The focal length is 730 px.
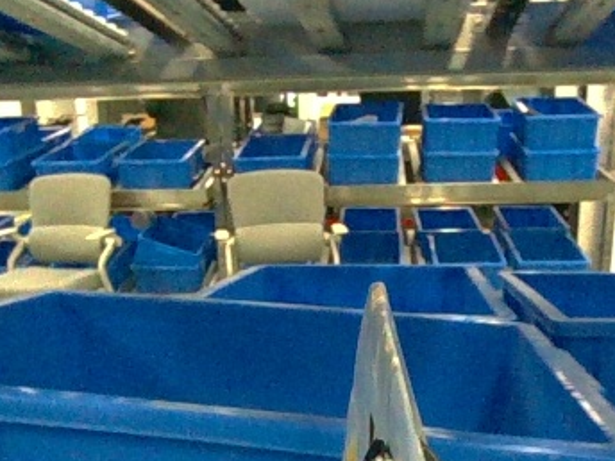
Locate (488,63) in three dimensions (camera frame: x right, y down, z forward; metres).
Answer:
(0.248, -0.227, 0.997)

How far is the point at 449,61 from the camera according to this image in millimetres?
1003

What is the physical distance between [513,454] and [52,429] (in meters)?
0.228

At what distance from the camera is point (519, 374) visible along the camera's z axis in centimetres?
57.3

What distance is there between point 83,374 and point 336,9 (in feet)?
1.711

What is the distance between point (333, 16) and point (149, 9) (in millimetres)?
229

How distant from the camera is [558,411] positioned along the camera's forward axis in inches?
16.71

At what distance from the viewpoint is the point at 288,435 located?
0.334 meters

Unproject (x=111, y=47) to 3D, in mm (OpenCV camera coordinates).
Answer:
(-267, -249, 1018)

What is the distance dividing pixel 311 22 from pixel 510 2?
239 mm

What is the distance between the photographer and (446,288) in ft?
3.467

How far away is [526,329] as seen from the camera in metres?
0.619

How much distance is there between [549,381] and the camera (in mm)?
466

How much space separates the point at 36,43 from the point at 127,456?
33.83 inches

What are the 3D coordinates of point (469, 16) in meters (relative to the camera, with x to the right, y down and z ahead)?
(0.220, -0.289, 1.000)

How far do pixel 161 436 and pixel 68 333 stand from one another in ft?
1.376

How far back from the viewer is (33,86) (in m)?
1.100

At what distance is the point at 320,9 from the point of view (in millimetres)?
832
